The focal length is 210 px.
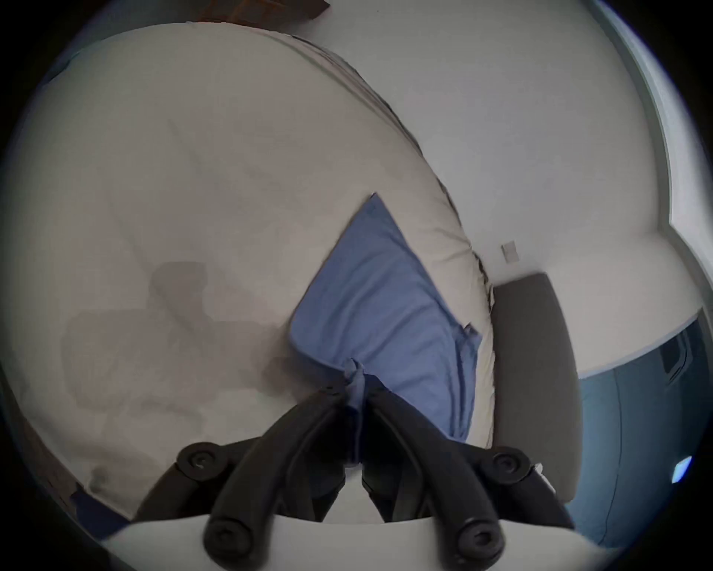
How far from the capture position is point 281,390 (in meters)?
0.19

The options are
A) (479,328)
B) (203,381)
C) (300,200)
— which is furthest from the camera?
(479,328)

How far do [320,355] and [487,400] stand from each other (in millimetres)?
971

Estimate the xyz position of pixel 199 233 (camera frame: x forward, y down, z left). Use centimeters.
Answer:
(16.5, -5.1, 15.3)

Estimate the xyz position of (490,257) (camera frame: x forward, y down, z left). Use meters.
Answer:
(1.322, -0.211, -0.963)

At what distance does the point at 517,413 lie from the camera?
72.8 cm

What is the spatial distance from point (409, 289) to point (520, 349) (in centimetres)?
108.7

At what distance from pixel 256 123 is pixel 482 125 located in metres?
1.18

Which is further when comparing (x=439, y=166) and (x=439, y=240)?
(x=439, y=166)

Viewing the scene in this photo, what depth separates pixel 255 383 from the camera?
172 millimetres

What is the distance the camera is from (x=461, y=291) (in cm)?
74.8

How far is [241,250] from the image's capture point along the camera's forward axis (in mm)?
197

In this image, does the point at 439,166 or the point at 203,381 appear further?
the point at 439,166

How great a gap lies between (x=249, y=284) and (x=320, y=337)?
0.10 meters

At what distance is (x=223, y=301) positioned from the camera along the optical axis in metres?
0.17

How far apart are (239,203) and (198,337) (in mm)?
149

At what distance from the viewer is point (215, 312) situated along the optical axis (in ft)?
0.54

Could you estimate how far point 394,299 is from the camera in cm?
36.5

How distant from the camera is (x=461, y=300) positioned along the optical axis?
0.73m

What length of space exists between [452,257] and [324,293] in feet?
2.22

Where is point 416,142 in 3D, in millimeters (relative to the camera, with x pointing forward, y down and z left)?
(1000, -823, -339)

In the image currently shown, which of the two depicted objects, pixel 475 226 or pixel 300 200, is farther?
pixel 475 226

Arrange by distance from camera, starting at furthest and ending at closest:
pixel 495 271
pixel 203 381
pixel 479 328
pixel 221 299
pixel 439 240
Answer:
1. pixel 495 271
2. pixel 479 328
3. pixel 439 240
4. pixel 221 299
5. pixel 203 381
